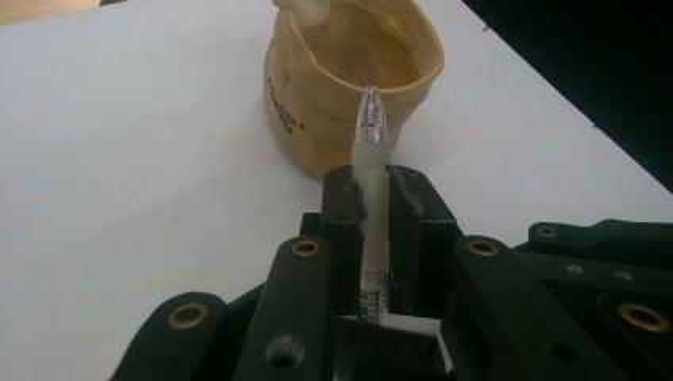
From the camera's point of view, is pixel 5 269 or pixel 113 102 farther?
pixel 113 102

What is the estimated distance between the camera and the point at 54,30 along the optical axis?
0.205 meters

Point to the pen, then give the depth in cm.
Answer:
(373, 197), 9.8 cm

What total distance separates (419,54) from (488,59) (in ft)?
0.538

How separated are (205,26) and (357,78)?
11.7cm

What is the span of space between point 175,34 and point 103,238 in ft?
0.469

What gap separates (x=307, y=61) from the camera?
0.136 metres

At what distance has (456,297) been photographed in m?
0.073

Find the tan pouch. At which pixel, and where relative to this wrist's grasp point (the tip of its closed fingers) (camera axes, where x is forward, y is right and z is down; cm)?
(349, 88), offset (1.9, -0.5, -4.1)

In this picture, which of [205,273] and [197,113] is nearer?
[205,273]

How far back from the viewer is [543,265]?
8.2 centimetres

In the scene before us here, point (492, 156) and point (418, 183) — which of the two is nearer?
point (418, 183)

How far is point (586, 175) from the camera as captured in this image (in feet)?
0.829

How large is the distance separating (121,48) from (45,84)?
47 mm

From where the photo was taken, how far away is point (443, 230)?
77 millimetres

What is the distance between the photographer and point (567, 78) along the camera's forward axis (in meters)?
0.370

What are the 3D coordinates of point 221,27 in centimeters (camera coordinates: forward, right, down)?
(23.9, -8.0, -11.4)

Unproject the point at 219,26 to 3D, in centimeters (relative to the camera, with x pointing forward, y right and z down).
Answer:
(23.9, -8.2, -11.5)

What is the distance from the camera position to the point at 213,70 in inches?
8.63
